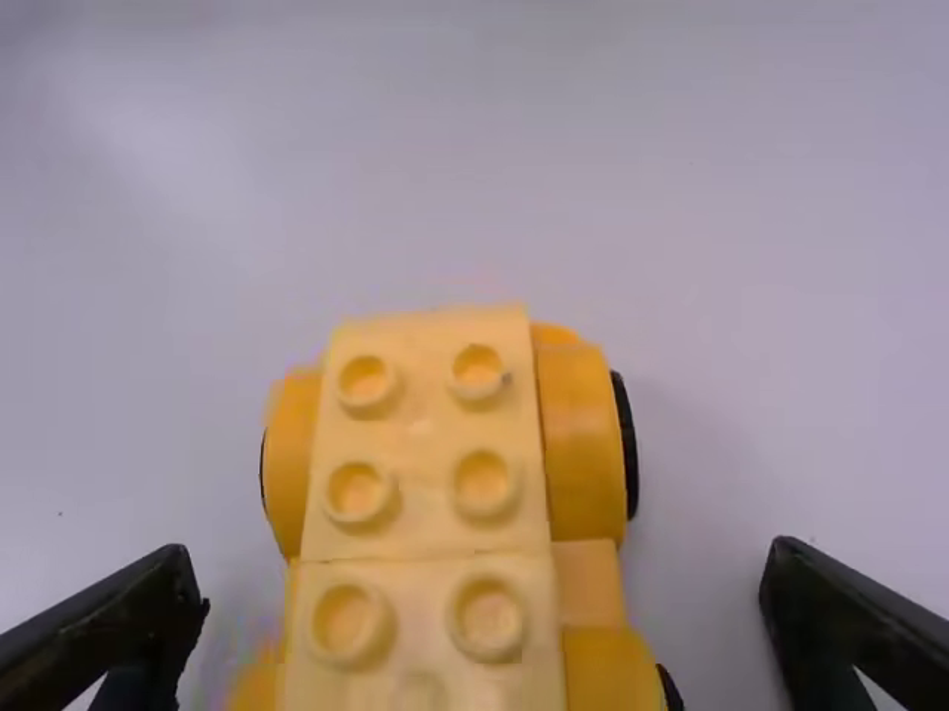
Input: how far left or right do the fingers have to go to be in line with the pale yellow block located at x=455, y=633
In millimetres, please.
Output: left 3 millimeters
